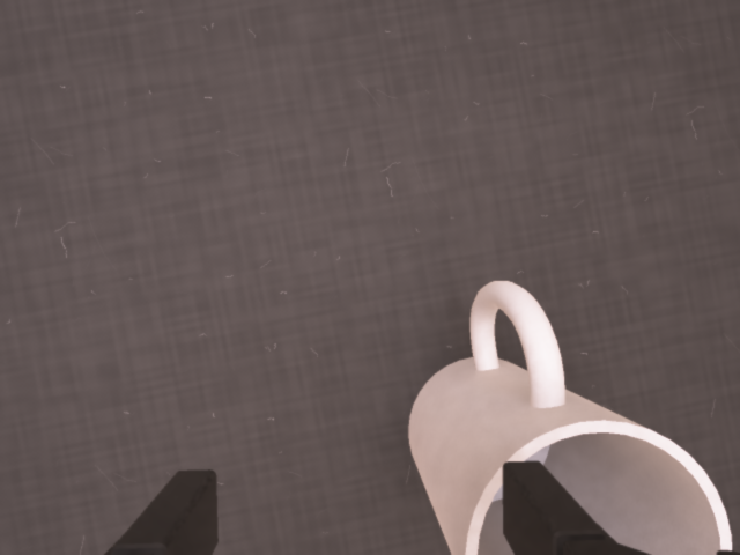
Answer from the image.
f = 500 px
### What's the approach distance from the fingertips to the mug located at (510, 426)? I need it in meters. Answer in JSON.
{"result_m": 0.029}

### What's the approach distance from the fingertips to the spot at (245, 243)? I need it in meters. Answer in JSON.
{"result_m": 0.125}

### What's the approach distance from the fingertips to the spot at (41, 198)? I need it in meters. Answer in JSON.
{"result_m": 0.123}

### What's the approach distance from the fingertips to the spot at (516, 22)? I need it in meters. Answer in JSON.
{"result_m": 0.132}

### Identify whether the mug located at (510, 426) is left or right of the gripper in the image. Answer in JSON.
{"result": "right"}

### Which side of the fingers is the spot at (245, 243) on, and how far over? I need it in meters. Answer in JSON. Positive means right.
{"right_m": -0.053}

